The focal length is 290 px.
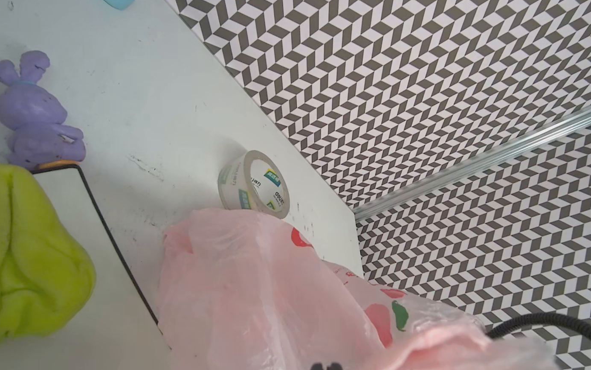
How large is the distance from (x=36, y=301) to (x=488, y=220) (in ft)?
2.699

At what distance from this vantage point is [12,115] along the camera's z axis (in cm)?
22.0

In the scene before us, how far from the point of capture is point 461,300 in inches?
25.42

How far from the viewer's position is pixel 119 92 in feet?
1.118

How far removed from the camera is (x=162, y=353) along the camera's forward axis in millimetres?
255

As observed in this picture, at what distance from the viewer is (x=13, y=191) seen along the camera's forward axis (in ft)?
0.514

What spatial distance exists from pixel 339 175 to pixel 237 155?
14.72 inches

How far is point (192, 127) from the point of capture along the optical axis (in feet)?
1.387

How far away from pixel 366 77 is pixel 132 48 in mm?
409

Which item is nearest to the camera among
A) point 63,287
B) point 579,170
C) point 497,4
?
point 63,287

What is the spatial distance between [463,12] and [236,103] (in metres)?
0.429

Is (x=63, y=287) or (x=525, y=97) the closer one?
(x=63, y=287)

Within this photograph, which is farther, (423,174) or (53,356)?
(423,174)

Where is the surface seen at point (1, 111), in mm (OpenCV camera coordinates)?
(-203, -46, 221)

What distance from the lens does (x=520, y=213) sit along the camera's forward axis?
651mm

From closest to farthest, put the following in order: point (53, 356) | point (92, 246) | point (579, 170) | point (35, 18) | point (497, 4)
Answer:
1. point (53, 356)
2. point (92, 246)
3. point (35, 18)
4. point (497, 4)
5. point (579, 170)

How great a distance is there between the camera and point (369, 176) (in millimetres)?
795

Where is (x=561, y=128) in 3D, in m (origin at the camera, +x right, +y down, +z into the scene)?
(0.648, -0.131, 0.666)

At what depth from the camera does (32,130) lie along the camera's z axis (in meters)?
0.222

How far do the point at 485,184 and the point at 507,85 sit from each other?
0.243 metres

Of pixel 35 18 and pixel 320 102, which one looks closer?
pixel 35 18

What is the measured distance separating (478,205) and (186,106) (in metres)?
0.716

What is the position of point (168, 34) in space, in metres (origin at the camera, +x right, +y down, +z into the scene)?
(-0.185, -0.204, 0.461)
